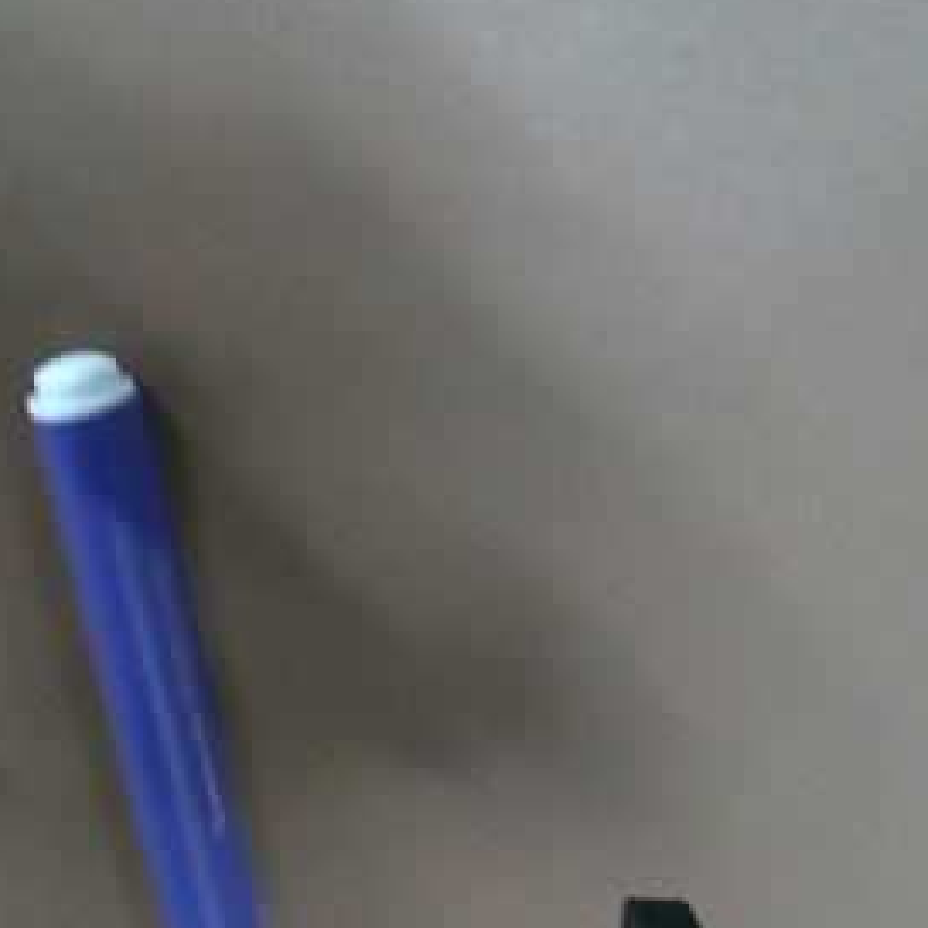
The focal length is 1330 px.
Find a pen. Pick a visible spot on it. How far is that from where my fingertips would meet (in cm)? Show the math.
Where the fingertips would meet: at (234, 927), depth ≈ 16.4 cm
Pen: at (155, 725), depth ≈ 19.7 cm
Ahead = object depth - fingertip depth = 19.7 - 16.4 = 3.3 cm
Right of the fingertips ≈ -1.4 cm
Down from the fingertips ≈ -1.8 cm
Straight-line distance = √(ahead² + right² + down²) = √(3.3² + (-1.4)² + (-1.8)²) = 4.0 cm
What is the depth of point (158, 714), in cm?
19.6
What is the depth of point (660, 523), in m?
0.192
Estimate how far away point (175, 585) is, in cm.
19.3
